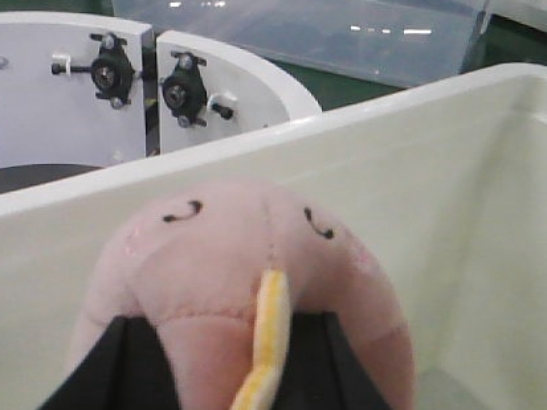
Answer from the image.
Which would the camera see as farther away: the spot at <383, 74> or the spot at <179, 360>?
the spot at <383, 74>
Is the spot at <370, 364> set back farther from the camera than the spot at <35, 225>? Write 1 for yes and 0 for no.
0
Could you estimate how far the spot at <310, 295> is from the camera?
4.7 inches
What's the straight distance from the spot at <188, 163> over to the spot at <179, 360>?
6.9 inches
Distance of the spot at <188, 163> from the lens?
10.5 inches
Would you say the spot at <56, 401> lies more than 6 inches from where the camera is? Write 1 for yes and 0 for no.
0
